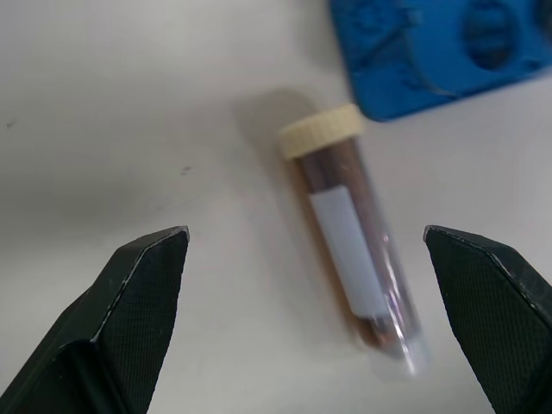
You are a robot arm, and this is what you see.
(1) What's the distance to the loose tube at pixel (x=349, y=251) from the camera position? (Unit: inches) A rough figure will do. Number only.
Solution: 6
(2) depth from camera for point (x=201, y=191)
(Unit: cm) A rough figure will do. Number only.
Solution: 15
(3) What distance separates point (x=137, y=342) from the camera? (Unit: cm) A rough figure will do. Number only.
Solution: 7
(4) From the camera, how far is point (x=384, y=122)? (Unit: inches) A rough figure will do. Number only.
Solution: 7
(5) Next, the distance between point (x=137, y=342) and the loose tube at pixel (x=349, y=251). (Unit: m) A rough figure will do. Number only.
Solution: 0.09
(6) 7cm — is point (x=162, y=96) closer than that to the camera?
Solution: No.
